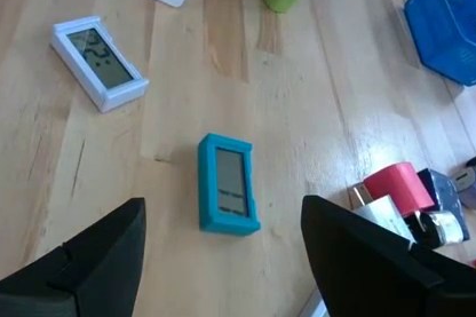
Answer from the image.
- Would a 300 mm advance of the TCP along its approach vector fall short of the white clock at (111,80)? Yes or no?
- no
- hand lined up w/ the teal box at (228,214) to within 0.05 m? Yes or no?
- no
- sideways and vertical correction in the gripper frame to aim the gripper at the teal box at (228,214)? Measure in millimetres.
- Shift 8 mm right and 60 mm down.
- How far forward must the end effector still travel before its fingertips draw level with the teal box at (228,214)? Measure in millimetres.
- Roughly 107 mm.
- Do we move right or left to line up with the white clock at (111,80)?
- The white clock at (111,80)? left.
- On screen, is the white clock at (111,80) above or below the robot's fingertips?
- In the image, the white clock at (111,80) is above the robot's fingertips.
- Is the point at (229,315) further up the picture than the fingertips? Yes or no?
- No.
